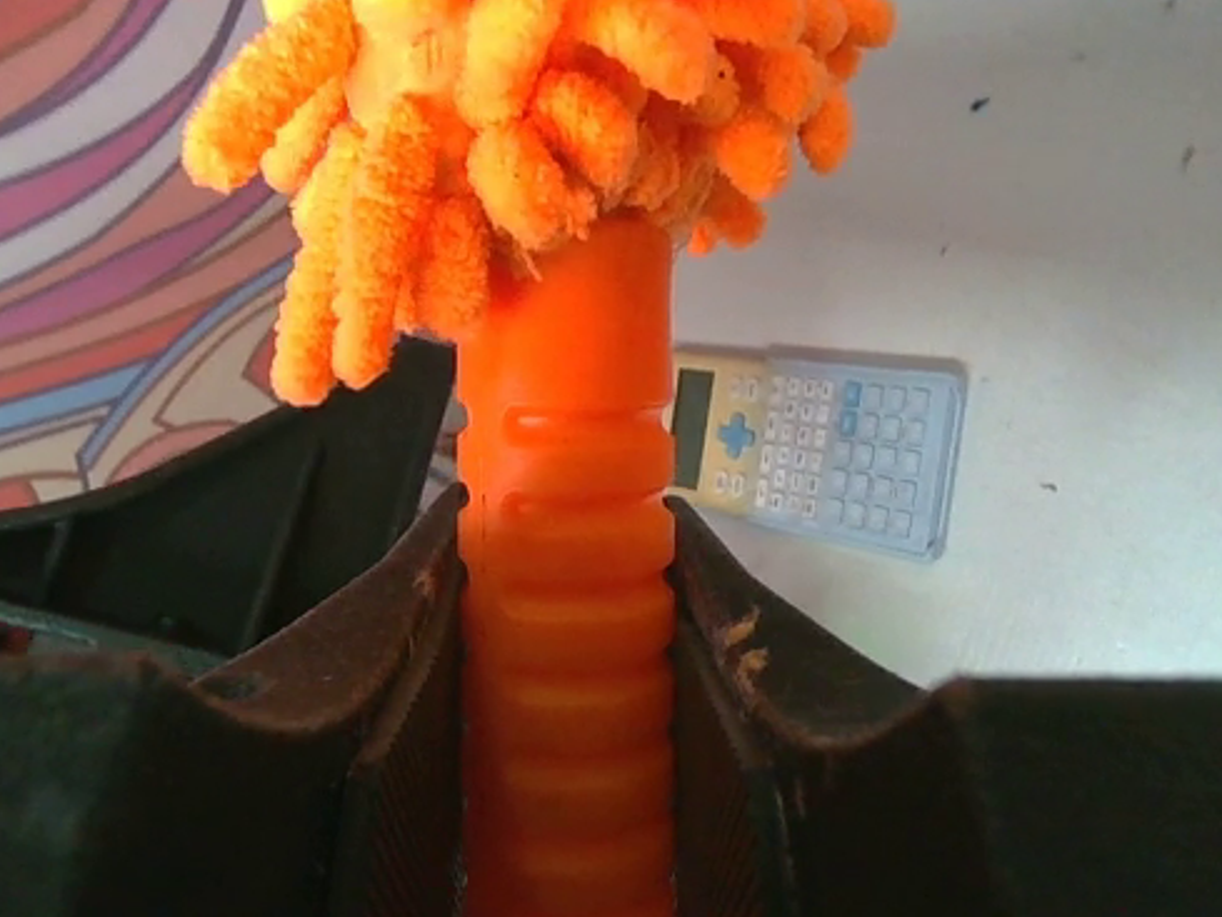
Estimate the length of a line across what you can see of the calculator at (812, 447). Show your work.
Physical span: about 8.1 cm
Edges: (802, 532), (823, 356)
Span in the image = sqrt((823 - 802)^2 + (532 - 356)^2) = 177 px
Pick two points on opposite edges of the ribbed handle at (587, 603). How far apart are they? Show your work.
Physical span: about 2.2 cm
Edges: (466, 603), (673, 603)
Span in the image = 673 - 466 = 207 px
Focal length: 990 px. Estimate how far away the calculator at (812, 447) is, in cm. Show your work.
Distance = focal length * physical span / span in the image = 990 * 8.1 / 177 = 45.3 cm
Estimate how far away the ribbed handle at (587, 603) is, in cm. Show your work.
Distance = focal length * physical span / span in the image = 990 * 2.2 / 207 = 10.5 cm
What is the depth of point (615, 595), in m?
0.10
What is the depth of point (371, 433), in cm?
21.3
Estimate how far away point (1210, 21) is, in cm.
37.2
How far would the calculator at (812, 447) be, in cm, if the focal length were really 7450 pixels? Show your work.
Distance = focal length * physical span / span in the image = 7450 * 8.1 / 177 = 340.9 cm
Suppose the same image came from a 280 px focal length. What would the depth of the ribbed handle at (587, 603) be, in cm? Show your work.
Distance = focal length * physical span / span in the image = 280 * 2.2 / 207 = 3.0 cm
